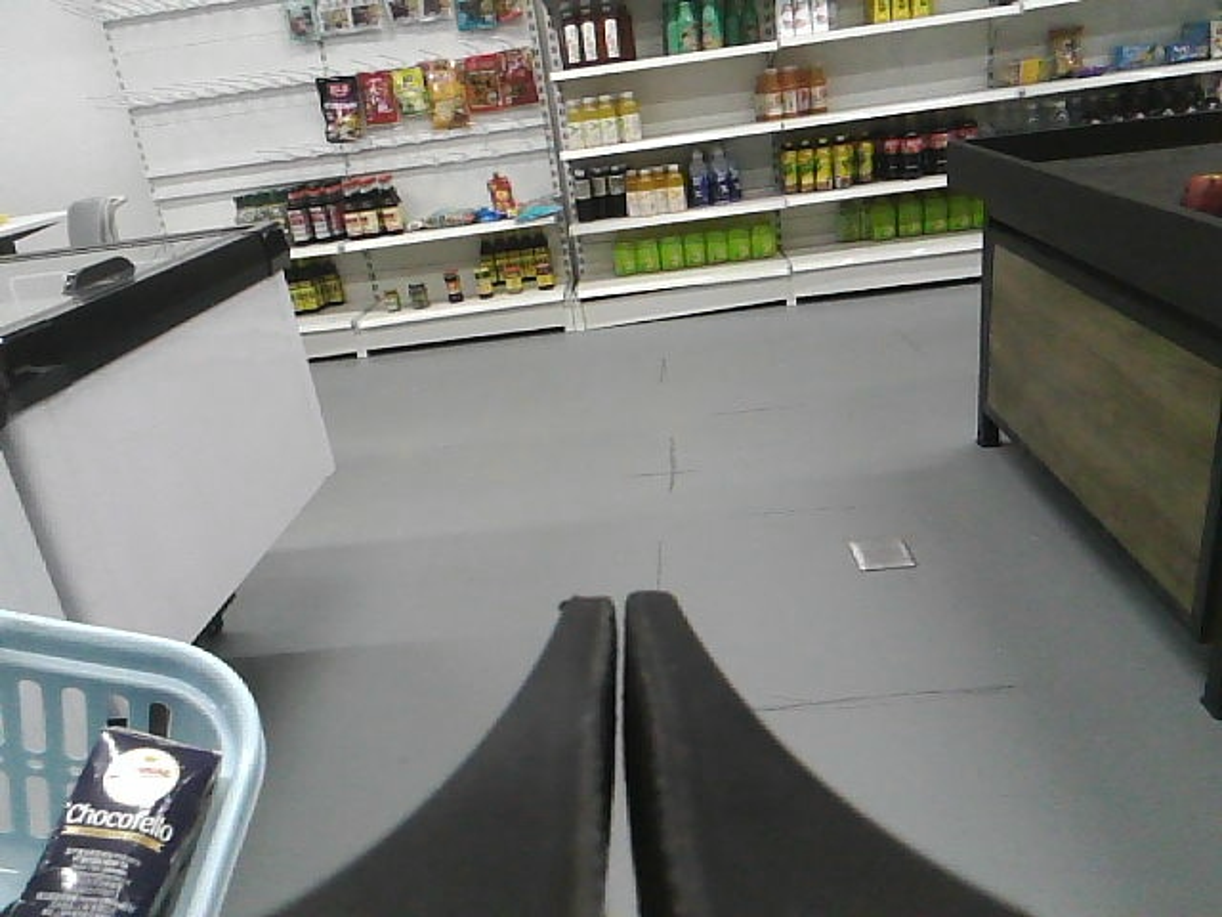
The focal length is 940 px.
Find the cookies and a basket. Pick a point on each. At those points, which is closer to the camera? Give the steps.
Cookies: pixel (115, 824), depth ≈ 31.2 cm
Basket: pixel (201, 717), depth ≈ 36.7 cm
Comparison: 31.2 < 36.7
Answer: cookies
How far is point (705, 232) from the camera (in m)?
4.033
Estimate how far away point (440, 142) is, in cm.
413.5
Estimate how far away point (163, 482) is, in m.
1.358
